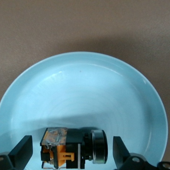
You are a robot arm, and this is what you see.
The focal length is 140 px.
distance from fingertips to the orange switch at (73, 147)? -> 3cm
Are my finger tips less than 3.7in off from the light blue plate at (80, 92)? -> Yes
